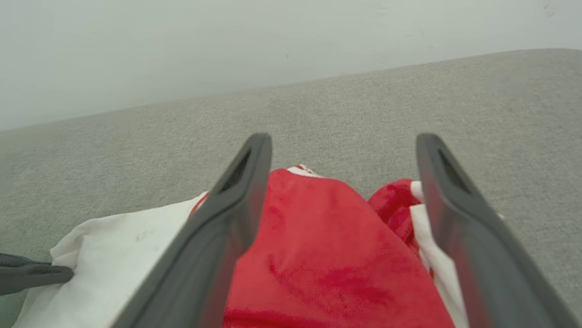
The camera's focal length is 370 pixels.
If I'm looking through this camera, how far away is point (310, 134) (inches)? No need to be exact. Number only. 14
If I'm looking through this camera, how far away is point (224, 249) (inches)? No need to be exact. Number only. 3
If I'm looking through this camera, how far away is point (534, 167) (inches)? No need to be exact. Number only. 10
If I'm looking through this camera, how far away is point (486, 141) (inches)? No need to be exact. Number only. 11
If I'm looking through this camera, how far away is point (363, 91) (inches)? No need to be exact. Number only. 16
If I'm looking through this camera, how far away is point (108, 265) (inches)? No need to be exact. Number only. 11
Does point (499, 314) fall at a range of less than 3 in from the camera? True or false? True.
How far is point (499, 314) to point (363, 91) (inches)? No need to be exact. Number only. 14
